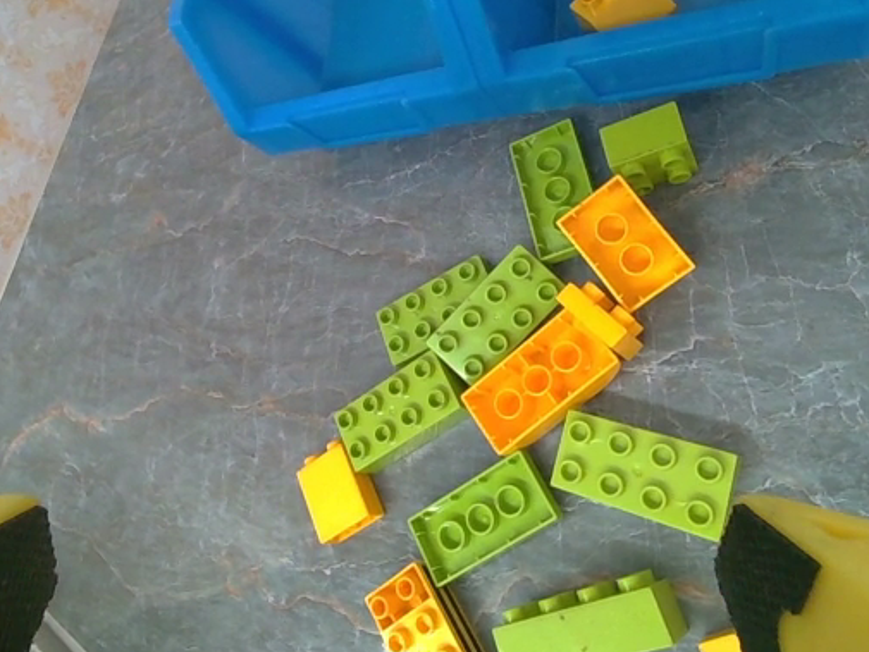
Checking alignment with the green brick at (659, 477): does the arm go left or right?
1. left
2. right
2. right
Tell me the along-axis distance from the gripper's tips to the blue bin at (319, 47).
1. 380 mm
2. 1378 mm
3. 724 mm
1. 380 mm
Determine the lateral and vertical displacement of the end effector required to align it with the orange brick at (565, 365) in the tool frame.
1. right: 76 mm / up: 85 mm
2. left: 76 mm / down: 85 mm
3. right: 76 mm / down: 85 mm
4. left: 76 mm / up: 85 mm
3. right: 76 mm / down: 85 mm
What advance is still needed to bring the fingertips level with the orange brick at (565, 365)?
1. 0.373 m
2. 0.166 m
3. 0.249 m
2. 0.166 m
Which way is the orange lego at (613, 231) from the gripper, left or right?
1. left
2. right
2. right
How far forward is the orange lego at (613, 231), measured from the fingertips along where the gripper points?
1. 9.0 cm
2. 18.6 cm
2. 18.6 cm
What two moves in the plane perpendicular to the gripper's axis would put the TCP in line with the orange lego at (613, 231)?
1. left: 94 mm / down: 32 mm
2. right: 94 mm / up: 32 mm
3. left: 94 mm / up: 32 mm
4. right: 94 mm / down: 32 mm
4. right: 94 mm / down: 32 mm
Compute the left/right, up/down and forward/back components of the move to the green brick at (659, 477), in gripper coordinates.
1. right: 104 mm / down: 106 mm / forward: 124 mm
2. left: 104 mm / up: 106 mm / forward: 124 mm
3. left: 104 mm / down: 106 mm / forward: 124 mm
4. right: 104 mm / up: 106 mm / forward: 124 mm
1. right: 104 mm / down: 106 mm / forward: 124 mm
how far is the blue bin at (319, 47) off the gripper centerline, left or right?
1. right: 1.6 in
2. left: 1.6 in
2. left: 1.6 in
